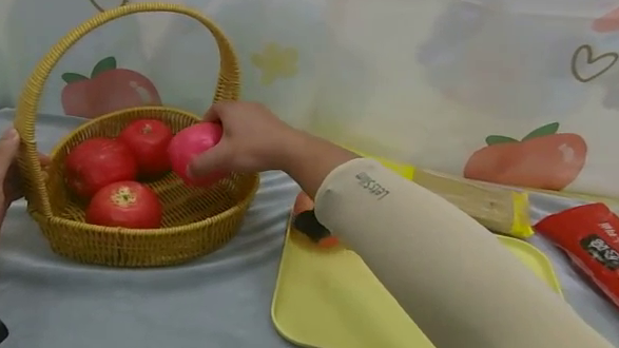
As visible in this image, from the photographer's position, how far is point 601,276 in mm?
617

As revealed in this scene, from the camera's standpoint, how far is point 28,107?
0.382 meters

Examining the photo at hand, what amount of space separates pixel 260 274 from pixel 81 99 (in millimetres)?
392

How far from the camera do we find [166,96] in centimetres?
68.0

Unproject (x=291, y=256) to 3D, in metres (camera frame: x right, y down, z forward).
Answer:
(-0.022, 0.104, 0.583)

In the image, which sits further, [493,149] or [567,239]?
[493,149]

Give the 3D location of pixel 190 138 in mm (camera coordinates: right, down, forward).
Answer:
(-128, -42, 520)

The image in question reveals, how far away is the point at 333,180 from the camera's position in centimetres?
40.7

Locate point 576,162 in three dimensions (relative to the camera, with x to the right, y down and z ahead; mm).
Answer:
(366, -21, 760)

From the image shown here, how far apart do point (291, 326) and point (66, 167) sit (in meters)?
0.325

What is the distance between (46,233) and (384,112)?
45.8 centimetres

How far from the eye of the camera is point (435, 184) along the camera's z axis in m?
0.693

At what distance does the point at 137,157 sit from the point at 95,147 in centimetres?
5.4

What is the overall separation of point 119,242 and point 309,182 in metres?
0.211

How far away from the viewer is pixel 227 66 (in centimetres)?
55.0

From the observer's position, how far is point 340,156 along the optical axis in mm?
436

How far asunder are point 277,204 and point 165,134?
7.13 inches

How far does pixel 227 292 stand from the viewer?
51.9 cm

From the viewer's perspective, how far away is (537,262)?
0.645 m
